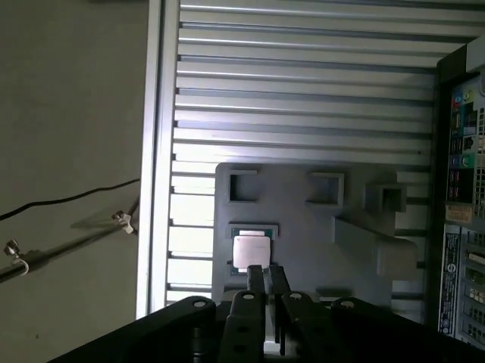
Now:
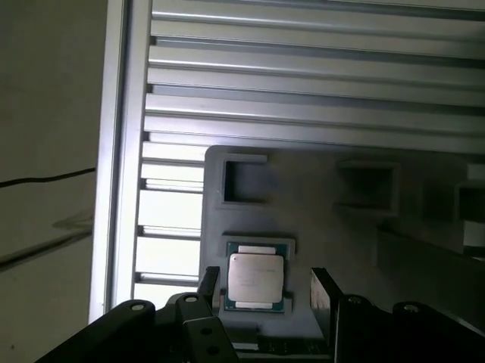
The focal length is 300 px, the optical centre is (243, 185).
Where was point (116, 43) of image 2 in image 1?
[153, 92]
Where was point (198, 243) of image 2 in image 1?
[211, 230]
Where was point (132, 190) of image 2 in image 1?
[165, 194]
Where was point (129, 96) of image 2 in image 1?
[162, 128]
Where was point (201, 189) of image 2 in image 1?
[213, 192]
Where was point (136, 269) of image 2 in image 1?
[169, 249]
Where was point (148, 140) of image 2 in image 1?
[176, 159]
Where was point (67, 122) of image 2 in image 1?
[85, 132]
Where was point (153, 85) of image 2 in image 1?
[178, 121]
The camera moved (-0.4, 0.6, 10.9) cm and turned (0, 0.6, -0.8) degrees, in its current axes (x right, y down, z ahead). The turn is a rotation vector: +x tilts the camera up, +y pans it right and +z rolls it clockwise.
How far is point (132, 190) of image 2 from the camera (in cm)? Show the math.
Same point in image 1: (165, 194)
Lens distortion: small
With the camera's turn undone = (165, 194) rotated by (0, -0.6, 0.8) degrees = (162, 193)
Disparity in x = 162 - 132 = 30 px
Pixels from centre = 162 - 243 = -81 px
Depth = (focal length * move right - pixels from centre * move ahead) / disparity = (300 * (-0.4) - (-81) * 10.9) / 30 = (-120 - (-882.9)) / 30 = 762.9 / 30 = 25.4 cm
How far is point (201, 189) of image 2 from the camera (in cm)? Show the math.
Same point in image 1: (213, 192)
Lens distortion: small
With the camera's turn undone = (213, 192) rotated by (0, -0.6, 0.8) degrees = (210, 192)
Disparity in x = 210 - 201 = 9 px, too small to triangulate
Depth ~ 25.0 cm
